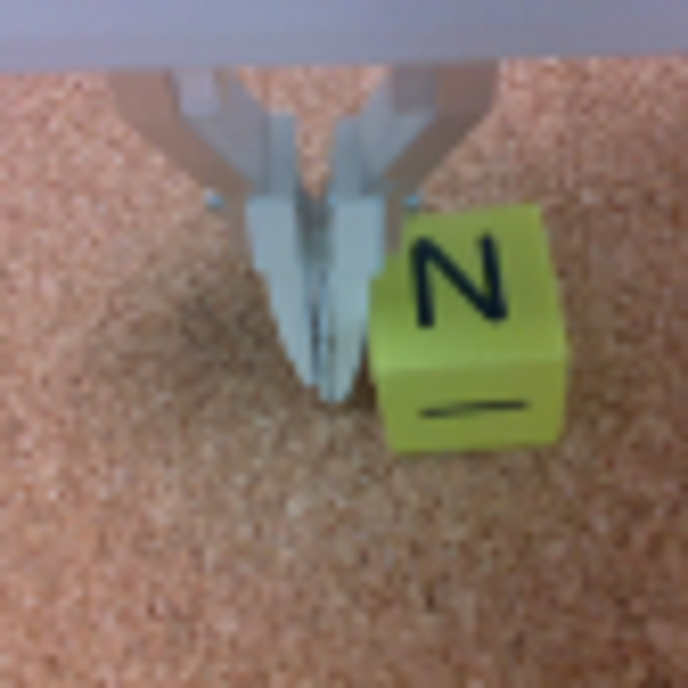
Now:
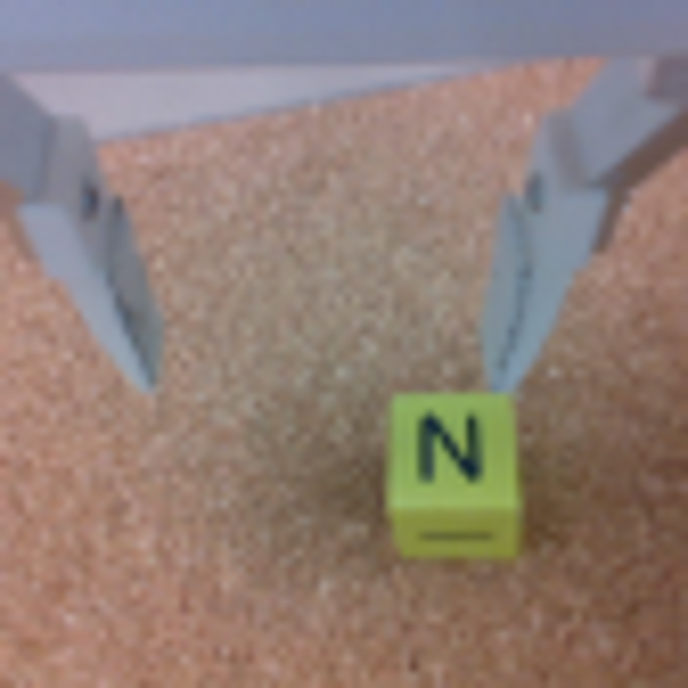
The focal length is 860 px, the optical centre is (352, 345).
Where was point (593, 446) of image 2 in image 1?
[656, 284]
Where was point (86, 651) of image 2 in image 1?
out of view
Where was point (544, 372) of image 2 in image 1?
[576, 199]
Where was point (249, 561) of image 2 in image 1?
[191, 480]
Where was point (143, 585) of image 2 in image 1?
[45, 528]
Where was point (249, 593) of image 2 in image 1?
[193, 525]
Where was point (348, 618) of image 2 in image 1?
[331, 545]
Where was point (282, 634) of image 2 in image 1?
[241, 576]
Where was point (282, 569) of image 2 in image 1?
[237, 488]
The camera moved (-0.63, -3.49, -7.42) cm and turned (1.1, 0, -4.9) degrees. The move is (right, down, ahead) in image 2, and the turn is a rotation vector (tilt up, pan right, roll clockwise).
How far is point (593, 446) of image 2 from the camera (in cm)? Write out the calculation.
Same point in image 1: (656, 284)
Lens distortion: small
Without the rotation = (656, 284) rotated by (-1.1, 0, 4.9) degrees = (659, 327)
Parallax in y = 327 - 446 = -119 px
Pixels from centre = 327 - 345 = -18 px
Depth = (focal length · move down - pixels from centre · move ahead) / parallax = (860 · (-3.49) - (-18) · (-7.42)) / (-119) = (-3001.4 - 133.56) / (-119) = -3134.96 / (-119) = 26.3 cm
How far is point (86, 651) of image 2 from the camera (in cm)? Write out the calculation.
Same point in image 1: out of view, so can't triangulate
Estimated depth ≈ 25.1 cm
